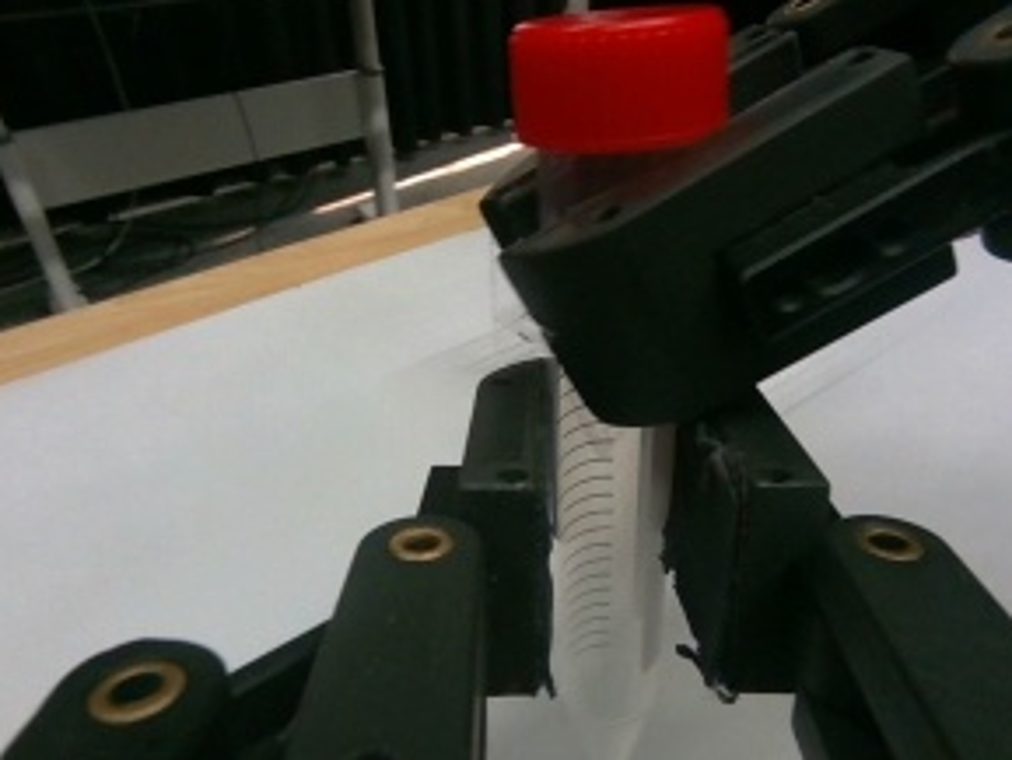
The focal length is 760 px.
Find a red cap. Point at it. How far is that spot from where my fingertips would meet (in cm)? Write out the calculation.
Where the fingertips would meet: pixel (604, 451), depth ~ 11.4 cm
Red cap: pixel (618, 71), depth ~ 7.0 cm
Ahead = object depth - fingertip depth = 7.0 - 11.4 = -4.4 cm
Right of the fingertips ~ -0.2 cm
Down from the fingertips ~ -3.8 cm
Distance = sqrt(ahead**2 + right**2 + down**2) = sqrt((-4.4)**2 + (-0.2)**2 + (-3.8)**2) = 5.8 cm
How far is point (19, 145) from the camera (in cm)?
142.3
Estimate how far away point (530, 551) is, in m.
0.078
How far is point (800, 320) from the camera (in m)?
0.076
